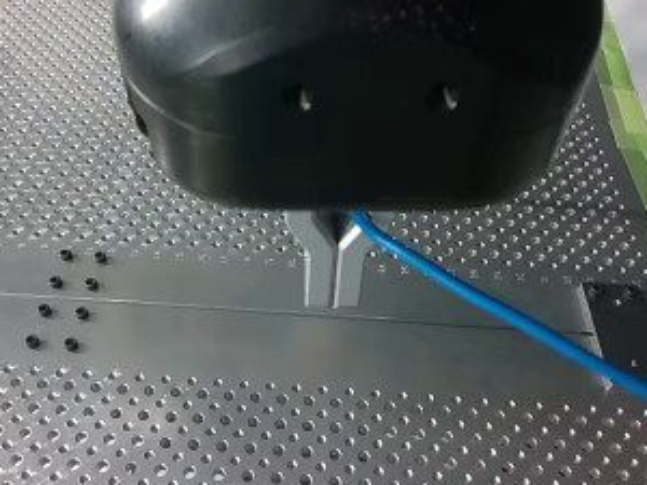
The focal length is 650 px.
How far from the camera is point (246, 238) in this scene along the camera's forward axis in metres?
0.592

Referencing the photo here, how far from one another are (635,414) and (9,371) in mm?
472

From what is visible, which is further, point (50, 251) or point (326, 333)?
point (50, 251)

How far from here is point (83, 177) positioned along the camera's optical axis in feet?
2.074

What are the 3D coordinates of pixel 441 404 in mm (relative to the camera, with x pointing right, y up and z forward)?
(88, -121, 493)

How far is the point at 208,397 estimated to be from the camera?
18.97 inches

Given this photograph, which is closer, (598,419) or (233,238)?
(598,419)

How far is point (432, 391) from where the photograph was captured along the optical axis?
1.641 feet

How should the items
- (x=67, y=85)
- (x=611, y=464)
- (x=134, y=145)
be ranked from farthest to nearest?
1. (x=67, y=85)
2. (x=134, y=145)
3. (x=611, y=464)

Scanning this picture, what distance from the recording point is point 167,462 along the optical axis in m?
0.446

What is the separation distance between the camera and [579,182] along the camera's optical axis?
67.1cm

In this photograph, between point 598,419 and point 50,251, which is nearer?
point 598,419

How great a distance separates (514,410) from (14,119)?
56.7 cm

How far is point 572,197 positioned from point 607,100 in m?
0.179

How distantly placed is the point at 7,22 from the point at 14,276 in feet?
1.380

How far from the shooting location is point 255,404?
0.481m

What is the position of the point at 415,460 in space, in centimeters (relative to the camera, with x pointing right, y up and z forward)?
(6.4, -15.4, 46.4)

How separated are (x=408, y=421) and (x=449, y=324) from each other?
98 mm

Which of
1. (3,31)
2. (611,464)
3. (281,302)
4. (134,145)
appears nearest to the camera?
(611,464)

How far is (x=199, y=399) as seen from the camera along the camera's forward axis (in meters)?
0.479

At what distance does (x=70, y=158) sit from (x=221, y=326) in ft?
0.854

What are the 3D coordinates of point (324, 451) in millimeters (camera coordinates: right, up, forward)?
(1, -148, 460)

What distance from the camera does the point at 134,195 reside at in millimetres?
619
